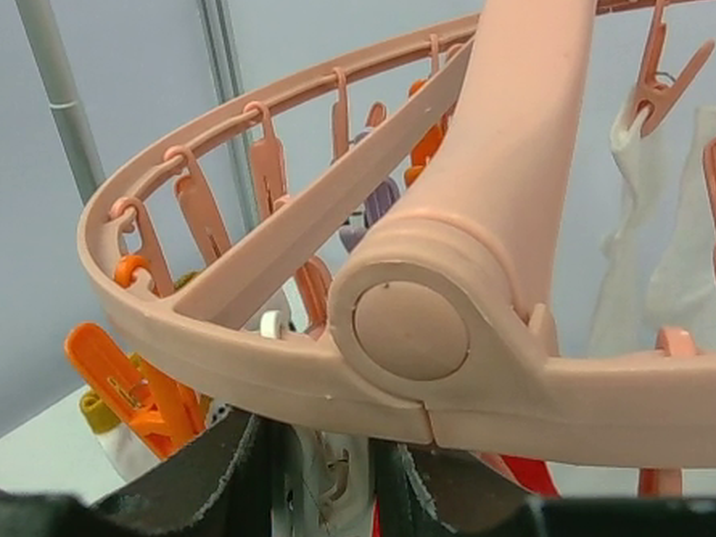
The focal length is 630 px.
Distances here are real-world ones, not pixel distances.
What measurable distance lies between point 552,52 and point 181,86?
838 millimetres

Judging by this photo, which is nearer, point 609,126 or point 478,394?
point 478,394

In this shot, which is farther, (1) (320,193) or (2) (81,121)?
(2) (81,121)

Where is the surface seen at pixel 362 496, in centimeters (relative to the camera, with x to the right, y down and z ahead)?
(0.1, 4.7, 12.9)

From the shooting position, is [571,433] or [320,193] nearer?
[571,433]

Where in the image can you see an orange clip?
(126, 383)

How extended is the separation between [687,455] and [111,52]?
2.771 ft

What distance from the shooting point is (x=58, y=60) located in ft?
1.35

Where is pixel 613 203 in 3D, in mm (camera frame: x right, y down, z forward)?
(261, -66, 654)

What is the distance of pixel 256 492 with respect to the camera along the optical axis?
0.10 metres

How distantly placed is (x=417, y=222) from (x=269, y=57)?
840 mm

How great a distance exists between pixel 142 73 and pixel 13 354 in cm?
40.6

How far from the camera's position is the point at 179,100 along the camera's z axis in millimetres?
887

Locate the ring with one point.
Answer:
(303, 367)

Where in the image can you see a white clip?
[311, 536]

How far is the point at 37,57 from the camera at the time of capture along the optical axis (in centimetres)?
40.8

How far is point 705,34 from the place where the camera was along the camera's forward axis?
53.7 cm

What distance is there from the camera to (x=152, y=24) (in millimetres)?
824

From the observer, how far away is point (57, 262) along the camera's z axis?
0.81 metres

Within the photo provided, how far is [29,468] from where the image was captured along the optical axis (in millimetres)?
677
